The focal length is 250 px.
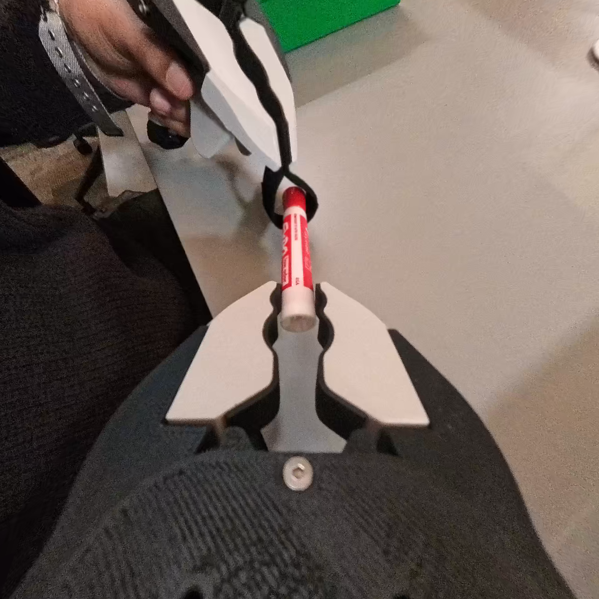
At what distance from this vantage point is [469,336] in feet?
0.607

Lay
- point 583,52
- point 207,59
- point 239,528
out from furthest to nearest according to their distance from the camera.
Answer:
point 583,52 → point 207,59 → point 239,528

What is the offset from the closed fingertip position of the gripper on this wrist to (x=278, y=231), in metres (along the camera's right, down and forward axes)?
(-0.018, -0.053, 0.078)

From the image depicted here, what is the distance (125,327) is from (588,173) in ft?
1.337

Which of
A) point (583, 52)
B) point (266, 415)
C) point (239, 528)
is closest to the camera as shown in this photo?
point (239, 528)

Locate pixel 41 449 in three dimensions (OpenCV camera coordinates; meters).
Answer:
(-0.141, 0.082, 0.137)

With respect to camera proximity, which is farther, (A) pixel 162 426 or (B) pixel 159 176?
(B) pixel 159 176

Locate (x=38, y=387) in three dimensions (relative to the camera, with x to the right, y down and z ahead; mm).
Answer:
(-148, 50, 142)

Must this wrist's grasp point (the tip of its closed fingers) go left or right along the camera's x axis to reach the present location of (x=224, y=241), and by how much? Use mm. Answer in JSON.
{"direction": "left", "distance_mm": 66}

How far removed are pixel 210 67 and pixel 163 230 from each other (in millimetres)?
198

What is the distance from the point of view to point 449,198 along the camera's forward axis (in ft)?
0.736

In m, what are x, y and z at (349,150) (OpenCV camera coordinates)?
(0.049, -0.147, 0.249)

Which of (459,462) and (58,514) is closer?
(459,462)

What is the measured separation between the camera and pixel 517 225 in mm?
212

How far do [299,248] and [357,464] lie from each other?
0.114 meters

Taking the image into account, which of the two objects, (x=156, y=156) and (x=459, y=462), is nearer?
(x=459, y=462)

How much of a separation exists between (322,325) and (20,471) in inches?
6.85

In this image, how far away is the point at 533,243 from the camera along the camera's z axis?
0.675ft

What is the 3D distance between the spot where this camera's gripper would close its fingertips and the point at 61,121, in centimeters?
27.0

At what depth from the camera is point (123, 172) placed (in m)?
0.739

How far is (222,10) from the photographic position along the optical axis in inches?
5.98

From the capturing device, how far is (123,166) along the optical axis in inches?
28.57

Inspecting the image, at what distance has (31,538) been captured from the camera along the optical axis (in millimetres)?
131

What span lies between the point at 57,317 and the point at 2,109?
0.624 feet

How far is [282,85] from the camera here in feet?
0.527

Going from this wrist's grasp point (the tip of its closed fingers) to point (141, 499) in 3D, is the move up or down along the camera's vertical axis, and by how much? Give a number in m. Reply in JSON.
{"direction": "down", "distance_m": 0.044}

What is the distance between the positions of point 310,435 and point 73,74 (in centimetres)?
31.8
